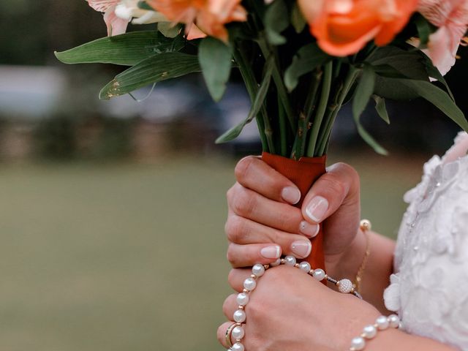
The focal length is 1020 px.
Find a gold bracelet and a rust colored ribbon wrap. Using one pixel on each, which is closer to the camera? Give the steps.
Gold bracelet: at (361, 269), depth ≈ 84.6 cm
Rust colored ribbon wrap: at (304, 183), depth ≈ 71.3 cm
Depths: 71.3 < 84.6
Answer: rust colored ribbon wrap
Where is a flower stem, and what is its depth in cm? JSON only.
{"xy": [320, 109], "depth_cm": 66.8}
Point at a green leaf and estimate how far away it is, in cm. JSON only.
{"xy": [121, 48], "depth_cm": 70.2}
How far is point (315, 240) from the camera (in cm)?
72.3
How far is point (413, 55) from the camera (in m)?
0.65
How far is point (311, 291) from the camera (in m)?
0.68
